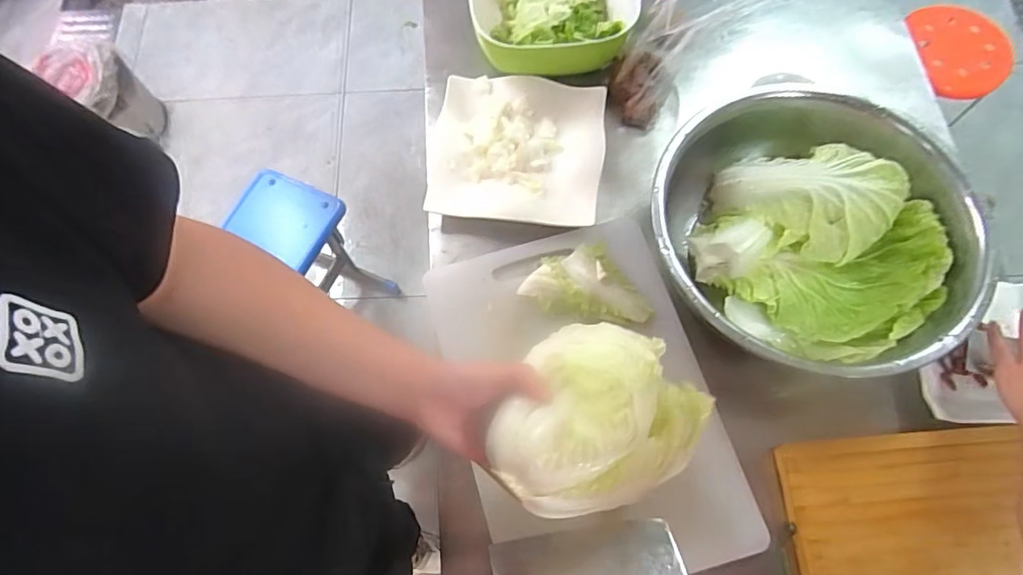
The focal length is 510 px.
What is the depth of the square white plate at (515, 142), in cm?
76.0
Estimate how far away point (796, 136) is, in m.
0.603
